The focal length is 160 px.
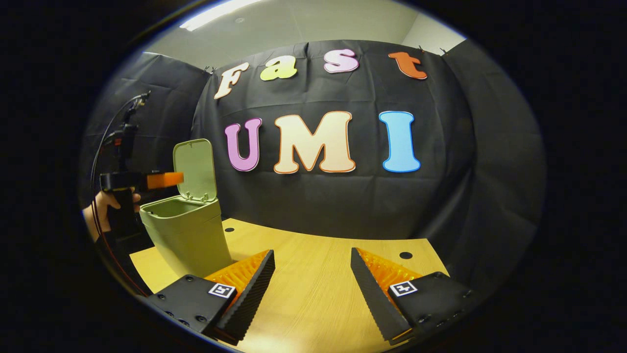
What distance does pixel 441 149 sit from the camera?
1.765ft

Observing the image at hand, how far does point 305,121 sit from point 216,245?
2.268 feet

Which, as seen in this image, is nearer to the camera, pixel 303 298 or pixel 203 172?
pixel 303 298

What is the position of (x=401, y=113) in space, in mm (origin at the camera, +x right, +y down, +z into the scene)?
(406, -349, 578)

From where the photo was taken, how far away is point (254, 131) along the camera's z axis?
30.88 inches

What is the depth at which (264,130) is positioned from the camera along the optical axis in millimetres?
773

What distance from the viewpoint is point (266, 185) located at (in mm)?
803

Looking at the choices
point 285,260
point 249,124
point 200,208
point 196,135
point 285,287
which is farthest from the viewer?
point 196,135

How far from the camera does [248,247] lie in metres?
0.585

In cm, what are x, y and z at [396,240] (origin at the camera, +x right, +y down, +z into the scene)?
(39.8, 32.8, 63.3)

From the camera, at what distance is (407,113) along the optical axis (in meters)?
0.570

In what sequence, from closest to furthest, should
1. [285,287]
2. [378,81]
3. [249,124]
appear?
[285,287] < [378,81] < [249,124]

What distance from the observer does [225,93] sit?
825mm

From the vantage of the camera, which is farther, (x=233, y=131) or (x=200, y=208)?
(x=233, y=131)

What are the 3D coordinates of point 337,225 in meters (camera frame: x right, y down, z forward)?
(0.116, 0.247, 0.724)

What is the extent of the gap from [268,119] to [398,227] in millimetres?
908

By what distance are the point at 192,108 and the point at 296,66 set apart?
854mm

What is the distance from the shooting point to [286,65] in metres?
0.714

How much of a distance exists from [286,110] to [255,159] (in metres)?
0.339

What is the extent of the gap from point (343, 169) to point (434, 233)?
61.6cm

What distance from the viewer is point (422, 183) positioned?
584mm

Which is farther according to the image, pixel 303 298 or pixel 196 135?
pixel 196 135

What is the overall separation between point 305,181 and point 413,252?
62.6 centimetres
